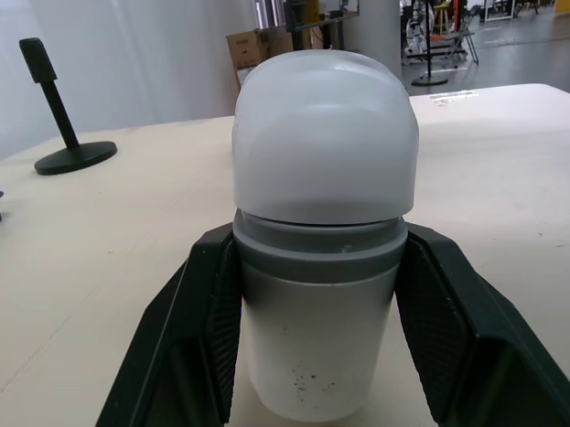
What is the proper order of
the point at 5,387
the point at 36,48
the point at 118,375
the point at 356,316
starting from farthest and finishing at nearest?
the point at 36,48 → the point at 5,387 → the point at 356,316 → the point at 118,375

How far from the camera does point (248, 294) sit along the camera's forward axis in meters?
0.087

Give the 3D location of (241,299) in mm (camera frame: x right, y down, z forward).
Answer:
(-11, 21, 90)

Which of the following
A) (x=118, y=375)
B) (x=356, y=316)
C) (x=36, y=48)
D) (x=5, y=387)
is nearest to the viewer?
(x=118, y=375)

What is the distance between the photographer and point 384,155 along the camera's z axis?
6.9cm

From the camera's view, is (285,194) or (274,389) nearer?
(285,194)

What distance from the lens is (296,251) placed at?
73 millimetres

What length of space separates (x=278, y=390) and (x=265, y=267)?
0.151 ft

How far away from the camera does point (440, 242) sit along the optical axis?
0.255 ft

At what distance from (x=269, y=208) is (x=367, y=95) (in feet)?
0.097

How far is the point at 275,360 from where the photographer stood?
0.094 m

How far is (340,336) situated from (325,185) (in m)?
0.038

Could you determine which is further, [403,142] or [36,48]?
[36,48]

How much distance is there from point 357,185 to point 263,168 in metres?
0.018

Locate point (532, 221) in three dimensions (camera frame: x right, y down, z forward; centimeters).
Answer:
(14.5, 0.5, 20.8)

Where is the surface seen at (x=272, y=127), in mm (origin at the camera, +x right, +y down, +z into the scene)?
(-2, -17, 69)

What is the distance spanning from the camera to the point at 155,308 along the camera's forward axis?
0.218 feet

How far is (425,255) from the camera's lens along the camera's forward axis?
75 mm

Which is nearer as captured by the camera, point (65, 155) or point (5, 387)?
point (5, 387)

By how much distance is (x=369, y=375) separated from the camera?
0.102m

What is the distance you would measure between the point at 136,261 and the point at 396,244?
0.648 feet

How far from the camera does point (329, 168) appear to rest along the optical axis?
67 millimetres
